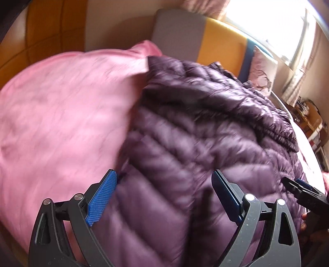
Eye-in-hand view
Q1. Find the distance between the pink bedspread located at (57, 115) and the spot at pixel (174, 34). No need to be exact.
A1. 0.95 m

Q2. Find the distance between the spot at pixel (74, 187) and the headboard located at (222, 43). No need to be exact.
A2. 1.14 m

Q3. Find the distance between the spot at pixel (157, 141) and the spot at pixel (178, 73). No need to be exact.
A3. 0.15 m

